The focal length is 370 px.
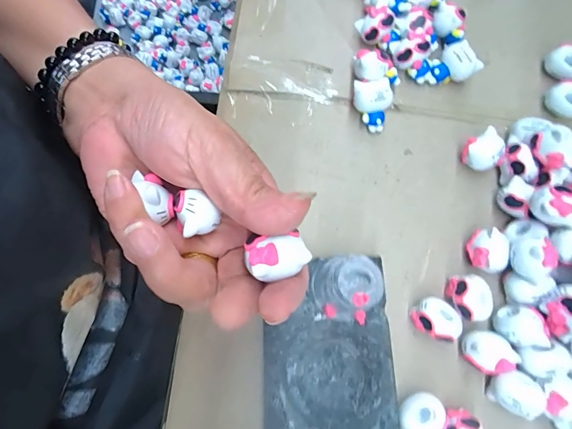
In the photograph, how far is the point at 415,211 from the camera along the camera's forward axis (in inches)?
10.36

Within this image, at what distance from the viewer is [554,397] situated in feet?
0.754

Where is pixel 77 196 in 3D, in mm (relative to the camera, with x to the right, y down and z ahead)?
(-101, -9, 172)

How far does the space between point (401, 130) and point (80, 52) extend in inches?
8.48

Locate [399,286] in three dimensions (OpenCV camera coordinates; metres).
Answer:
(0.072, 0.046, 0.251)

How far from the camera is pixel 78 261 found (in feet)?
0.582

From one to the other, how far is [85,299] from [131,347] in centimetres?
8.2

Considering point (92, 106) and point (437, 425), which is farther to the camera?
point (437, 425)

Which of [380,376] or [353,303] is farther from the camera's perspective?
[380,376]

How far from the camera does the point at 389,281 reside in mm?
251

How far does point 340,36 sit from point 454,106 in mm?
100

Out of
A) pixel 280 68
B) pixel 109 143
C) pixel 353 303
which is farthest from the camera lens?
pixel 280 68

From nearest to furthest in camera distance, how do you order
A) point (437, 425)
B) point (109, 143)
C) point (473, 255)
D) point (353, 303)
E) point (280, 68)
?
point (109, 143) → point (353, 303) → point (437, 425) → point (473, 255) → point (280, 68)

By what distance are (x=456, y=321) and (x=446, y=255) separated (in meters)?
0.043

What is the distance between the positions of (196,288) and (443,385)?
0.577ft

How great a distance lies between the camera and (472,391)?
24.3 cm

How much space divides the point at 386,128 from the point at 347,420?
187 millimetres

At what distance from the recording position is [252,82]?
0.276 metres

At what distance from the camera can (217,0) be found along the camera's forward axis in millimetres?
560

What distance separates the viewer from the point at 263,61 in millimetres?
280

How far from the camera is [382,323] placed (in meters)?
0.228

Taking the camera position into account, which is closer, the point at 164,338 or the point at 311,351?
the point at 311,351

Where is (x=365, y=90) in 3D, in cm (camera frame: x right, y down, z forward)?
(5.4, -8.5, 25.6)
